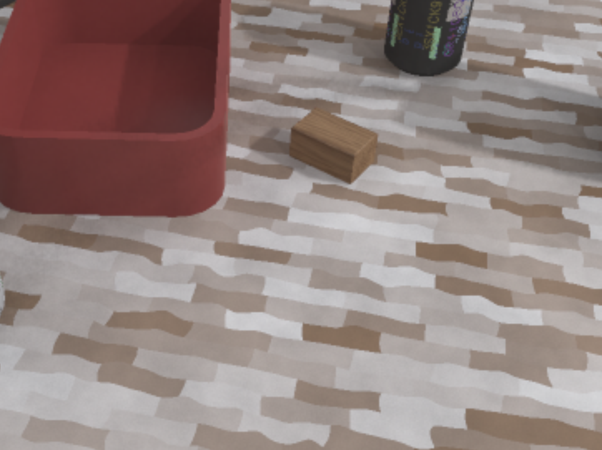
Which is nearer to the camera, would you say: point x=192, y=98 or point x=246, y=298?
A) point x=192, y=98
B) point x=246, y=298
B)

Which is nearer to the camera, would you say: point x=47, y=176 or point x=484, y=103?
A) point x=47, y=176
B) point x=484, y=103
A)

what is distance of the block located at x=333, y=145 to the camera
A) 268.1 centimeters
B) 28.0 centimeters
C) 59.5 centimeters
D) 126.3 centimeters
C)

Estimate how far from the lens point x=306, y=161 is.
A) 98.3 centimeters
B) 61.7 centimeters
C) 24.3 centimeters
D) 38.7 centimeters
B)

Quick one: depth of point x=459, y=20?
A) 131.4 centimeters
B) 67.3 centimeters
B)

How far into the scene is point x=215, y=34, counting from the camera?
A) 69.6 centimeters
B) 33.9 centimeters
A)

